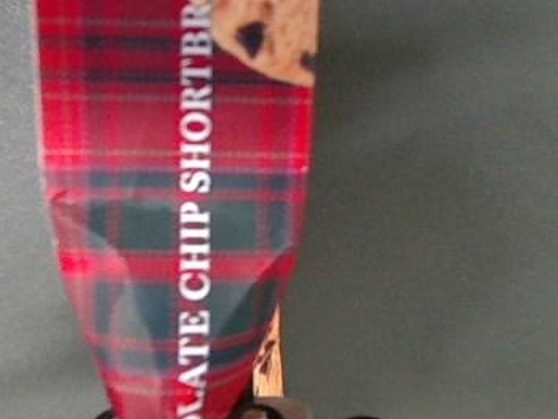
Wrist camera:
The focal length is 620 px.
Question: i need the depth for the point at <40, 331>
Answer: 7.6 in

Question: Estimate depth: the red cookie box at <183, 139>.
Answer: 3.2 in

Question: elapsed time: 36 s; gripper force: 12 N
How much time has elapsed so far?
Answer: 36 s

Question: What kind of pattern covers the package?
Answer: A tartan plaid pattern

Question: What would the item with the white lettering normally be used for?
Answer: Holding biscuits

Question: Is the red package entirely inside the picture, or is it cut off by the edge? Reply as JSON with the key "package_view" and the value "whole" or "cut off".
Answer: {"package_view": "cut off"}

